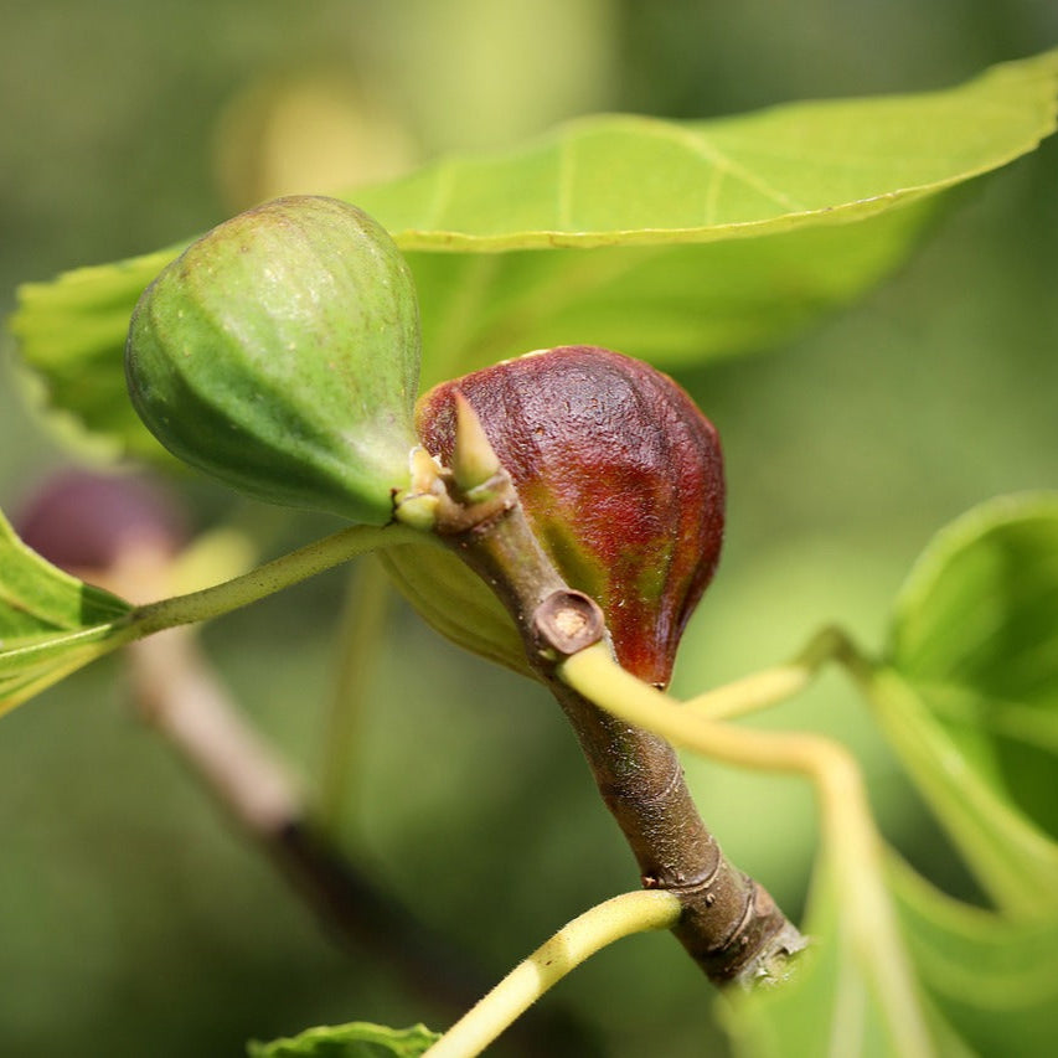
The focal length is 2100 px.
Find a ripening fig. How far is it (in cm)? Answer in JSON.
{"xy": [595, 490], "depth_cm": 27.9}
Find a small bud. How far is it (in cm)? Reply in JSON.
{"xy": [470, 448], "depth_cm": 26.0}
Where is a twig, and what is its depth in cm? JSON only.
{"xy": [605, 739], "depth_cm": 27.4}
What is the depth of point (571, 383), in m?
0.281
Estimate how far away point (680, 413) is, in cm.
28.9
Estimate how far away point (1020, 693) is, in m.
0.355
